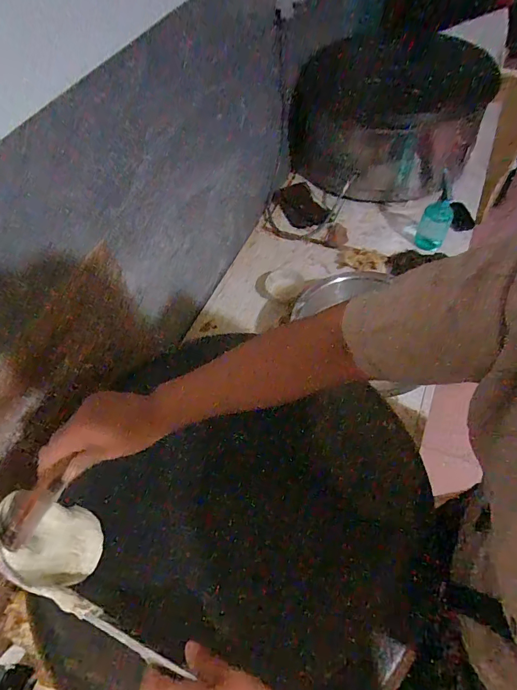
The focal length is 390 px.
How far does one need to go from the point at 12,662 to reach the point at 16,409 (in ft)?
1.949

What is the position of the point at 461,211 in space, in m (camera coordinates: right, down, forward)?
(0.533, -0.349, 1.032)

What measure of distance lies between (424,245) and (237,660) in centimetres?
102.8

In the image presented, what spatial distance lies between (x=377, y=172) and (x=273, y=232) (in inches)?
13.61

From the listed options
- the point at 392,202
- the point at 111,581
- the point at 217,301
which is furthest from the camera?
the point at 392,202

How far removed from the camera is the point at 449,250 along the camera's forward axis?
113.2 centimetres

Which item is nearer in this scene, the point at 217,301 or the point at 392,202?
the point at 217,301

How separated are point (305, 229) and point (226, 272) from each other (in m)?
0.321

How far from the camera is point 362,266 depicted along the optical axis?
44.85 inches

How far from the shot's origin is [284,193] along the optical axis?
1.293m

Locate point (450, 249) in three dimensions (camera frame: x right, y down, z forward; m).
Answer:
(0.552, -0.273, 1.128)

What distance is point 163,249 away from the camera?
860 mm

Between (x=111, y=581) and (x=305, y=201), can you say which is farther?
(x=305, y=201)

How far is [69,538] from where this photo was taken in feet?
1.616

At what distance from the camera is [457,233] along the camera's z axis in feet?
3.549

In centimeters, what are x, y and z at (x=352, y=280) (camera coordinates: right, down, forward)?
(23.2, -15.9, 97.1)

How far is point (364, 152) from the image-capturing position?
1062 millimetres

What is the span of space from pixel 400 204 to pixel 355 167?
20.6 centimetres

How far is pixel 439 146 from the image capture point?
104.7cm

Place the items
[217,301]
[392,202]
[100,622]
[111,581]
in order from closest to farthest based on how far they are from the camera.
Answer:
[100,622]
[111,581]
[217,301]
[392,202]

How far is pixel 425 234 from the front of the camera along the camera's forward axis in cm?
106.9

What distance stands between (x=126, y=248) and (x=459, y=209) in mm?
838

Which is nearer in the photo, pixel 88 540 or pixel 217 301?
pixel 88 540
